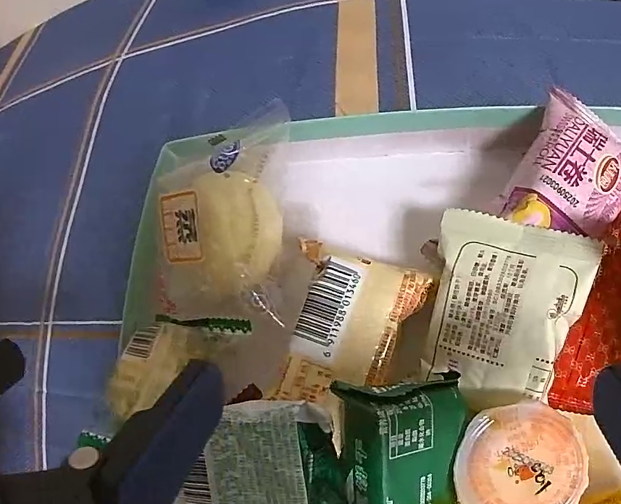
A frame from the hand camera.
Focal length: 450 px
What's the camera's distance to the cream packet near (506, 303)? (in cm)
The cream packet near (506, 303) sits about 14.7 cm away.

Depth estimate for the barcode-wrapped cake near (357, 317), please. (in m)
Roughly 0.159 m.

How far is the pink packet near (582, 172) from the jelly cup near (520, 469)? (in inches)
Looks like 4.7 in.

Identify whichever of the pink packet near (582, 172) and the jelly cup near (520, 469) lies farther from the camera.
The pink packet sits farther back.

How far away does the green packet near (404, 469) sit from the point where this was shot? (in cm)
Close to 12.8 cm.

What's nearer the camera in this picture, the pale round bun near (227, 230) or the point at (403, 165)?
Closer: the pale round bun near (227, 230)

